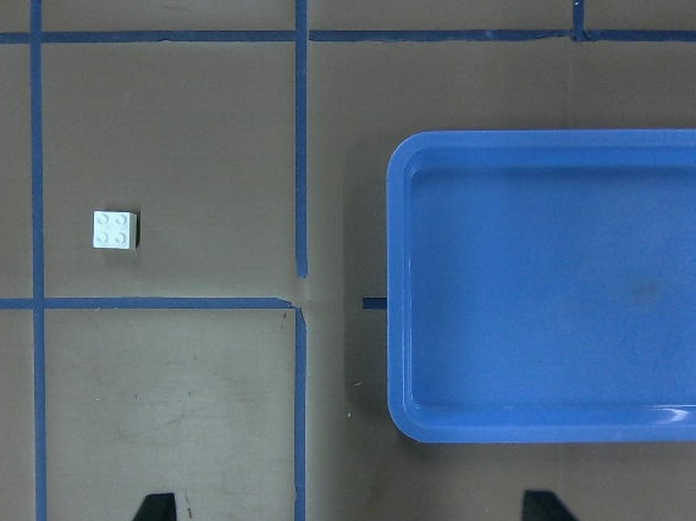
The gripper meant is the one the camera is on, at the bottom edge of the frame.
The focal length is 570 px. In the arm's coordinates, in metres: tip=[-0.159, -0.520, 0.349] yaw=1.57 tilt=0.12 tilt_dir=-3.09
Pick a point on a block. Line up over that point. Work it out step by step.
Block: at (114, 228)
Going straight down, the gripper lands at: (328, 361)
Offset right in the picture ≈ -0.188 m
Offset up in the picture ≈ 0.125 m
Picture right, in the arm's axes = (cos(yaw), sin(yaw)) = (cos(1.57), sin(1.57)) = (0.001, 1.000)
Picture up, in the arm's axes = (-sin(yaw), cos(yaw)) = (-1.000, 0.001)
Move = offset right × picture right + offset up × picture up = -0.188 × (0.001, 1.000) + 0.125 × (-1.000, 0.001) = (-0.125, -0.188) m
Goal = tip + move = (-0.159, -0.520) + (-0.125, -0.188) = (-0.284, -0.708) m
Length of the move = √((-0.125)² + (-0.188)²) = 0.226 m
Lined up before the move (within 0.02 m)? 0.226 ≥ 0.02, so no
